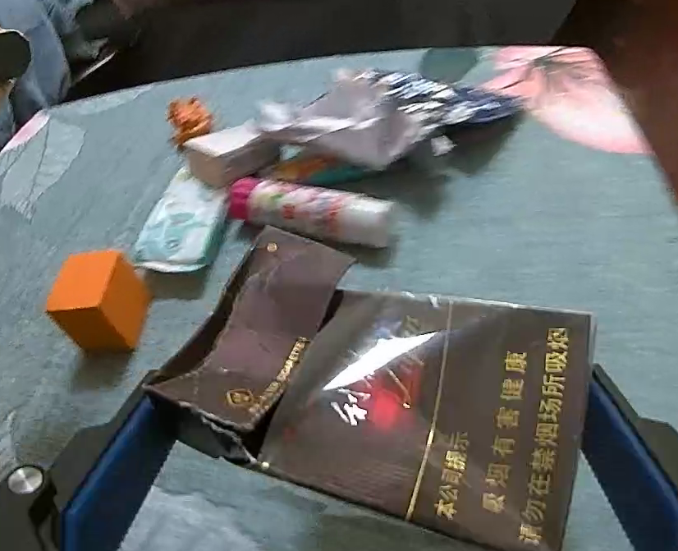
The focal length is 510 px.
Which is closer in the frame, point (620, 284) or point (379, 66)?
point (620, 284)

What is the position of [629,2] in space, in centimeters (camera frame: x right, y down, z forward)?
(118.4, -110.6, 159.9)

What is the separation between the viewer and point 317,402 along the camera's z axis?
0.324ft

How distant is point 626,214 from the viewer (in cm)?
22.1

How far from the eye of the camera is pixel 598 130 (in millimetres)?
270

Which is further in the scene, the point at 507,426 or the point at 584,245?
the point at 584,245

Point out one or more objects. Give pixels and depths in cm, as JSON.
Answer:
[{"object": "pink-capped tube", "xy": [310, 208], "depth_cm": 24.0}, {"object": "white box", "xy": [228, 155], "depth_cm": 27.0}, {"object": "orange cube", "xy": [101, 291], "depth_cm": 20.8}, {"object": "tissue pack", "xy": [183, 229], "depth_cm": 26.0}, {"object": "dark cigarette pack", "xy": [409, 410], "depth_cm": 9.4}]

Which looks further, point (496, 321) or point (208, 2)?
point (208, 2)

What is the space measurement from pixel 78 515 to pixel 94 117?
1.495 ft

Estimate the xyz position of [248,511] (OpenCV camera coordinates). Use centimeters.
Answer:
(-3.4, 8.6, 16.7)

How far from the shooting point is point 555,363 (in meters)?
0.093

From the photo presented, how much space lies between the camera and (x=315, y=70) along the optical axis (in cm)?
39.2

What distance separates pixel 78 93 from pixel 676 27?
6.371 ft

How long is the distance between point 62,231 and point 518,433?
323 millimetres

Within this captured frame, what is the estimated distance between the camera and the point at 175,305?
242 mm

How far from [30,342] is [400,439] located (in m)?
0.242

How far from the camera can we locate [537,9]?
942 millimetres

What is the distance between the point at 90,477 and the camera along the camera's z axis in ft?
0.245
